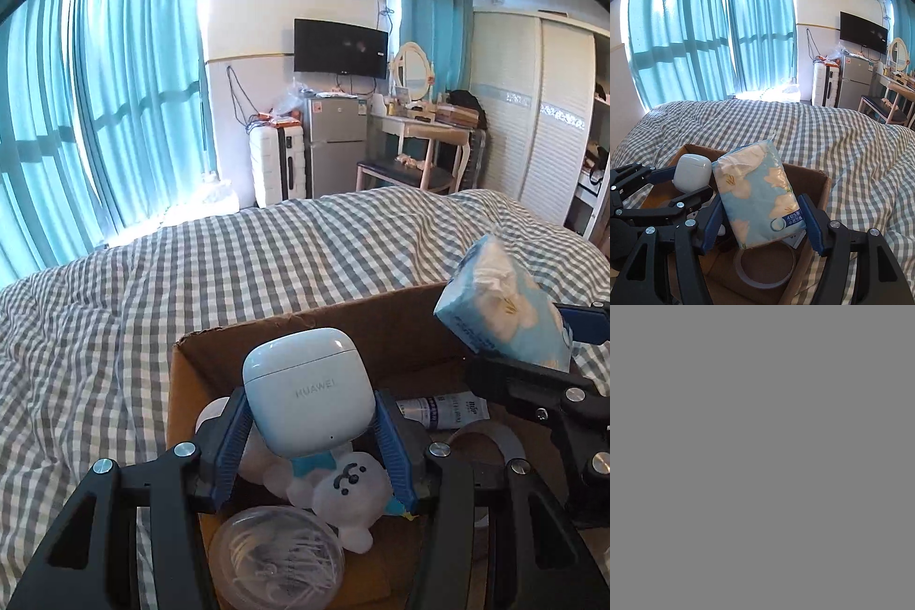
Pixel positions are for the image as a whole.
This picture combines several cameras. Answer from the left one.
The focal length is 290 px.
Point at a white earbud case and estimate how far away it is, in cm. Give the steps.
Position in the image: (308, 389)
Edges: (290, 335), (328, 450)
Size in the image = sqrt((328 - 290)^2 + (450 - 335)^2) = 121 px
Actual size ≈ 4.7 cm
Depth = focal length * actual size / size in the image = 290 * 4.7 / 121 = 11.3 cm
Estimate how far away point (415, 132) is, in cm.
111.9
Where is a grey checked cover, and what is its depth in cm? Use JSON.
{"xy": [181, 281], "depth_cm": 31.5}
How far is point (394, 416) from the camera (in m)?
0.10
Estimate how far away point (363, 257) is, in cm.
33.1
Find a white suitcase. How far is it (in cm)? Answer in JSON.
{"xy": [275, 159], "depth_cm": 150.5}
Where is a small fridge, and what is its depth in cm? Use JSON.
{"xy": [334, 140], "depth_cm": 155.8}
